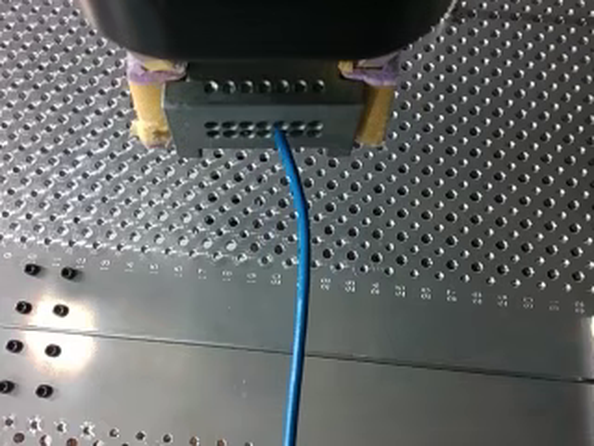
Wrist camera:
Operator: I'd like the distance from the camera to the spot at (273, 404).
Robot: About 430 mm.
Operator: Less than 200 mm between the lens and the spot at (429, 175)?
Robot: No.
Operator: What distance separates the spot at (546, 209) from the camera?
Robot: About 481 mm.
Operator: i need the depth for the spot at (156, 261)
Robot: About 457 mm.
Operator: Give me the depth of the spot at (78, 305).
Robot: About 445 mm.
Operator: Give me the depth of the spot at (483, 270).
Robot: About 465 mm.
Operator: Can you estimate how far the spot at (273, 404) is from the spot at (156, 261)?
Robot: About 147 mm.
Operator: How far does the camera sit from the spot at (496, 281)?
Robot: About 463 mm.
